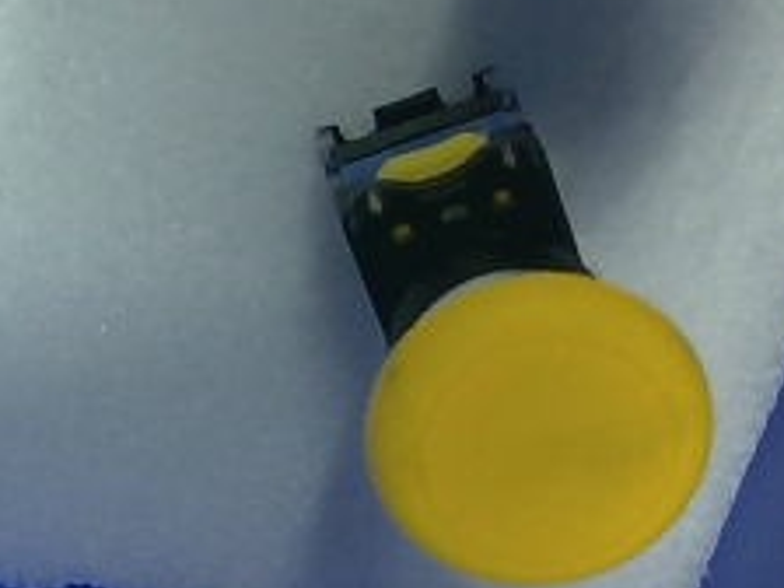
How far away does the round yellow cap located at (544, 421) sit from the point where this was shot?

17.7 cm

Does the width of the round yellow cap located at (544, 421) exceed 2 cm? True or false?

true

